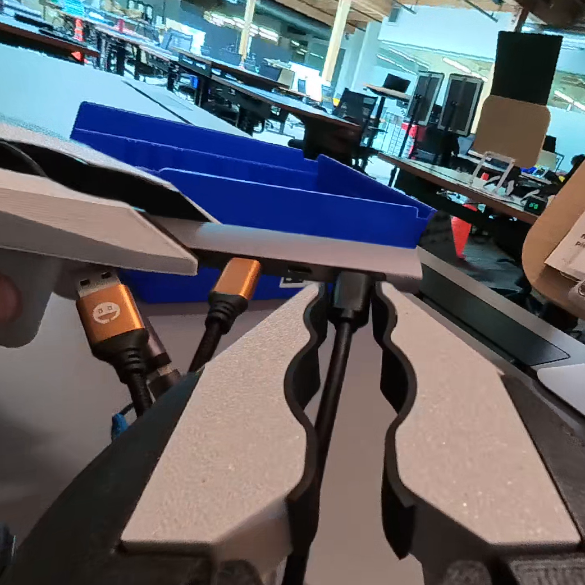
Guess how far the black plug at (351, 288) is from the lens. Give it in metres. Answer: 0.138
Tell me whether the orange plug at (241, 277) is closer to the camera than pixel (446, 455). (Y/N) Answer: N
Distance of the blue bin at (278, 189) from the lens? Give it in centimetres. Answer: 34.7
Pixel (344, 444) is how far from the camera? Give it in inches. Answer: 10.1
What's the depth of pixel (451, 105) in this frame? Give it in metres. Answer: 2.742
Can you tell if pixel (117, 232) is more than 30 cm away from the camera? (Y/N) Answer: N
